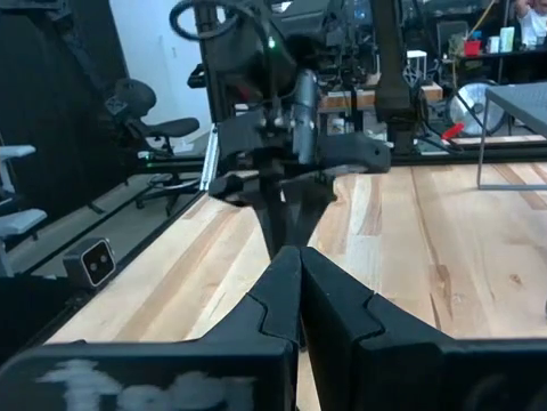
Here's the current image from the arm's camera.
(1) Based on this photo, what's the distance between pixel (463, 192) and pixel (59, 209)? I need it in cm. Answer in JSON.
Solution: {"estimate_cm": 280.5}
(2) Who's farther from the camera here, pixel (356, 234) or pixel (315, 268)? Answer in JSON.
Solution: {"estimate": "pixel (356, 234)"}
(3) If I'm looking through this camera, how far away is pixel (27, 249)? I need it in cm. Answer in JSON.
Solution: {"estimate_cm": 233.5}
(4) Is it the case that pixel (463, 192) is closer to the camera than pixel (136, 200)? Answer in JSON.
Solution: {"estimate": true}
